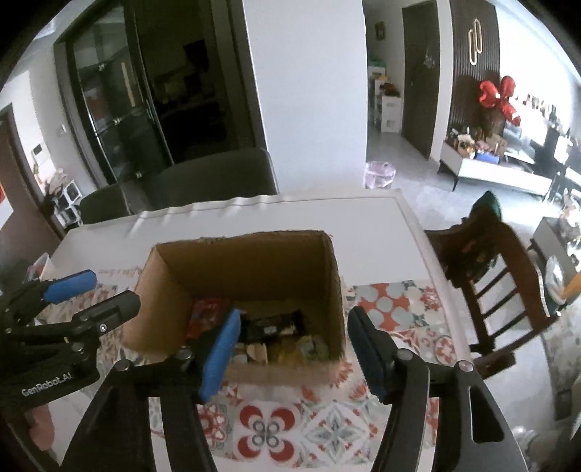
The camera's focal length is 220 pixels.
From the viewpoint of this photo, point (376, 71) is 2.537 m away.
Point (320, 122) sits 1.090 m from the camera.
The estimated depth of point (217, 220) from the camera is 0.528 m.
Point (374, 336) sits 0.087 m from the camera.
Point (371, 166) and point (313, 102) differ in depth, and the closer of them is point (313, 102).
